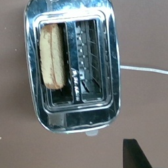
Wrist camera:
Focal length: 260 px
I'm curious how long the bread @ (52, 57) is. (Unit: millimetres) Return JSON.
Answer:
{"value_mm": 107}
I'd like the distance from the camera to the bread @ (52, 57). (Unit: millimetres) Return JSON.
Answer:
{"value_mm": 403}
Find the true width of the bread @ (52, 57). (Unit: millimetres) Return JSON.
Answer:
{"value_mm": 37}
